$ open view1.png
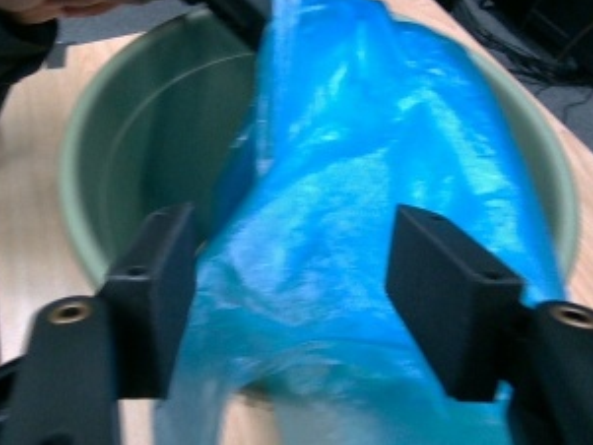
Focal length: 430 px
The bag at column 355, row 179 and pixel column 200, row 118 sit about 13.4 cm from each other.
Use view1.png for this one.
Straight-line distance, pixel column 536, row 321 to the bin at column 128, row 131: 20.1 cm.
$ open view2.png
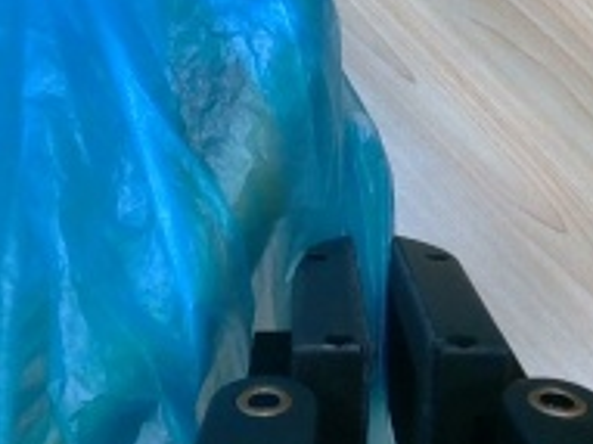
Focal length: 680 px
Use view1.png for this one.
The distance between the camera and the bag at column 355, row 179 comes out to 16.0 cm.
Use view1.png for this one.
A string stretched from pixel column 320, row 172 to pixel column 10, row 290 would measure 30.5 cm.
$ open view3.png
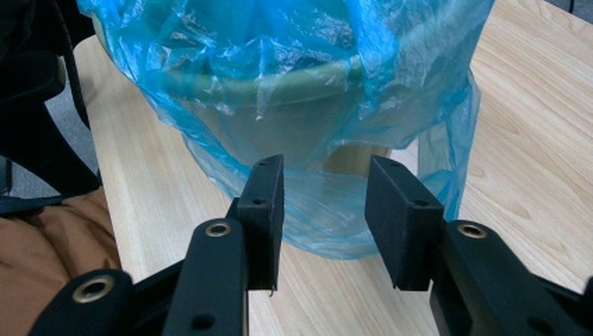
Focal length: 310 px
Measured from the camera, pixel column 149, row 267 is 29.5 cm away.
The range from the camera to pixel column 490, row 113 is 32.5 cm.
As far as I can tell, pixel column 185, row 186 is 33.4 cm from the camera.
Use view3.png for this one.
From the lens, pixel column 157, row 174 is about 34.8 cm away.
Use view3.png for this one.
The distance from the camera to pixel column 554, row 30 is 36.9 cm.
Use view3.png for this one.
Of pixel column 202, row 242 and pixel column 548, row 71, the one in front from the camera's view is pixel column 202, row 242.
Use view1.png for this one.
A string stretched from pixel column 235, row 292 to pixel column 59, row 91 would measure 44.3 cm.
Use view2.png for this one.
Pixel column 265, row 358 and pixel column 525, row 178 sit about 24.9 cm from each other.
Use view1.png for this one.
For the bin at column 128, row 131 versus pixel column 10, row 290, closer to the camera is the bin at column 128, row 131.
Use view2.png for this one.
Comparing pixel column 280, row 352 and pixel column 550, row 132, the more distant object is pixel column 550, row 132.
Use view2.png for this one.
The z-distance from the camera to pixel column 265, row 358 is 8.3 cm.
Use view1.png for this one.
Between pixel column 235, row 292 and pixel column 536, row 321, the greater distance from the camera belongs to pixel column 235, row 292.
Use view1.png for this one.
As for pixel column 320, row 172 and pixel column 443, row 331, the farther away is pixel column 320, row 172.
